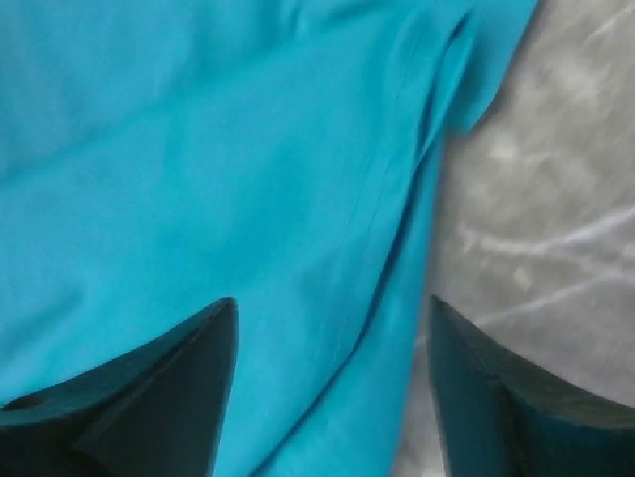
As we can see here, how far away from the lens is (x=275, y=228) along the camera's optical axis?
0.227 m

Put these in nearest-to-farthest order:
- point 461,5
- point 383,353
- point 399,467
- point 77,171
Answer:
point 461,5
point 383,353
point 399,467
point 77,171

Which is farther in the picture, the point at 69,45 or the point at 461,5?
the point at 69,45

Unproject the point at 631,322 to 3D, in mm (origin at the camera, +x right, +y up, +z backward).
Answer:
(120, -32, -188)

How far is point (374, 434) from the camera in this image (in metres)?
0.221

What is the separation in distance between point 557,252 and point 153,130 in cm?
18.2

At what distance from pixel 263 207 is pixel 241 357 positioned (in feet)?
0.225

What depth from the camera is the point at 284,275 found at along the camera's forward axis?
227 mm

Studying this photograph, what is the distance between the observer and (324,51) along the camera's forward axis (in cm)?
20.1

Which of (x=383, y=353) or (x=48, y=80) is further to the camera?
(x=48, y=80)

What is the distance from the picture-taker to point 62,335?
287mm

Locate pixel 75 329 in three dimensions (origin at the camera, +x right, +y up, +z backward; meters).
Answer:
(-0.131, -0.050, -0.284)

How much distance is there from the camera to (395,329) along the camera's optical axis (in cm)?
21.1

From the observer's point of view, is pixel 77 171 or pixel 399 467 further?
pixel 77 171

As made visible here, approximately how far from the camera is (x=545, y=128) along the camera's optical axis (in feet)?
0.606

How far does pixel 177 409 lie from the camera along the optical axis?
0.098 meters

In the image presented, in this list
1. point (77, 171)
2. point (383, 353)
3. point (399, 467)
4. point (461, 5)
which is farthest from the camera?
point (77, 171)

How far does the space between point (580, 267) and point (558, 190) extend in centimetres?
3.1

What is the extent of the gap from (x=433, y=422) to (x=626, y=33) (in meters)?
0.173

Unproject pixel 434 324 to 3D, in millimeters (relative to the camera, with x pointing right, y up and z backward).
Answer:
(31, -23, -133)

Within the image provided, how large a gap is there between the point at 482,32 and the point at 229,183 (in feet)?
0.397

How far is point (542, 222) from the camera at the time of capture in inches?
7.57

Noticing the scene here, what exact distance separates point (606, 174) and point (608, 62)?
0.039 meters
